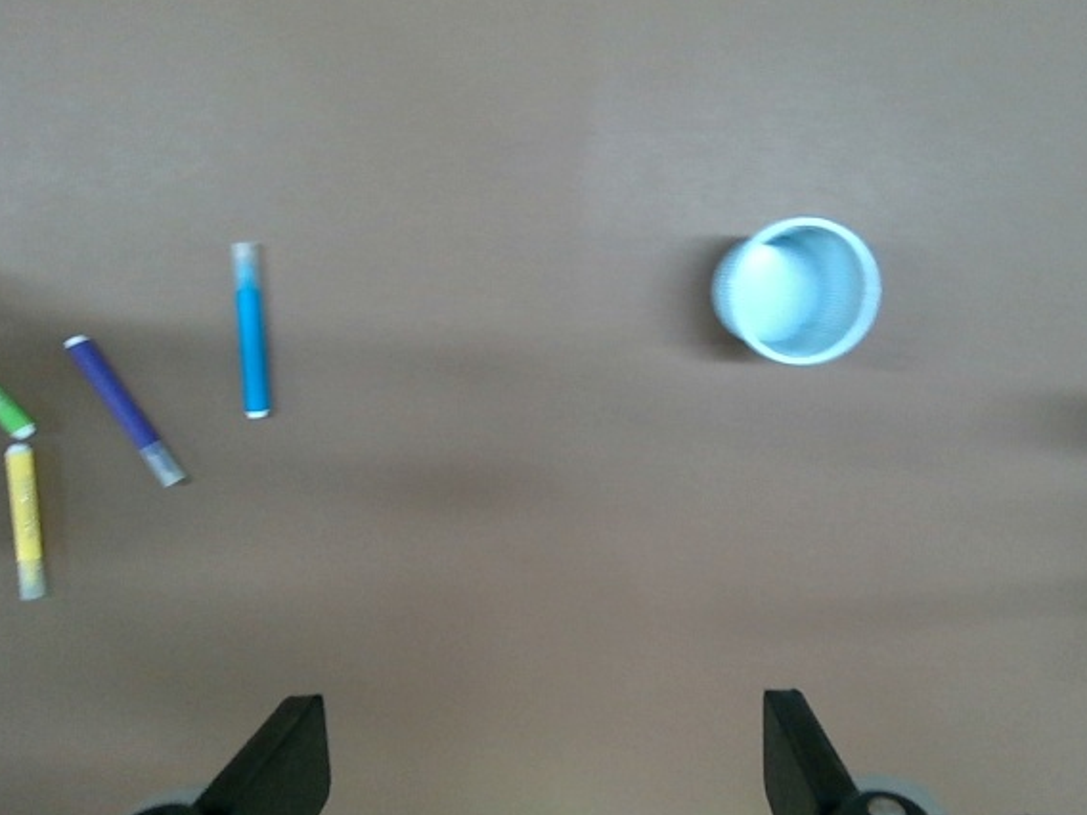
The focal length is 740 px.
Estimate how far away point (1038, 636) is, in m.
0.607
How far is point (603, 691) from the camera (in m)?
0.629
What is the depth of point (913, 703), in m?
0.624
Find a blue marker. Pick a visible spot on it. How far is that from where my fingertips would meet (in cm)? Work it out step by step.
Where the fingertips would meet: pixel (547, 705), depth: about 16.4 cm
Blue marker: pixel (253, 347), depth: about 55.8 cm
Ahead = object depth - fingertip depth = 55.8 - 16.4 = 39.4 cm
Right of the fingertips: about -24.8 cm
Down from the fingertips: about -12.7 cm
Total distance = sqrt(ahead^2 + right^2 + down^2) = sqrt(39.4^2 + (-24.8)^2 + (-12.7)^2) = 48.3 cm
